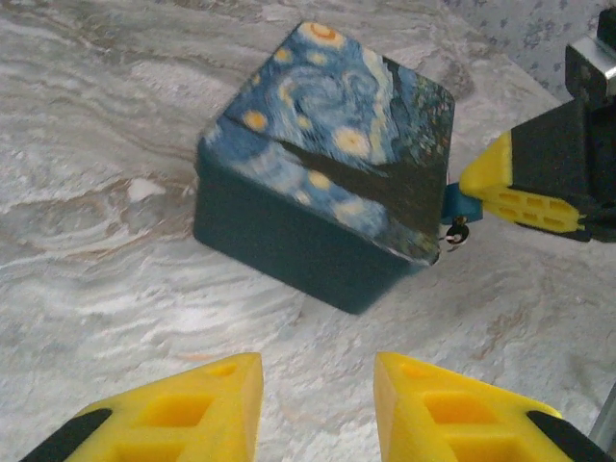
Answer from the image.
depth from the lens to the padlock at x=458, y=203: 0.21 m.
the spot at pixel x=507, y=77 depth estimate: 0.53 m.
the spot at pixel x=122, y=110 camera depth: 0.27 m.
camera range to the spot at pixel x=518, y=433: 0.06 m.
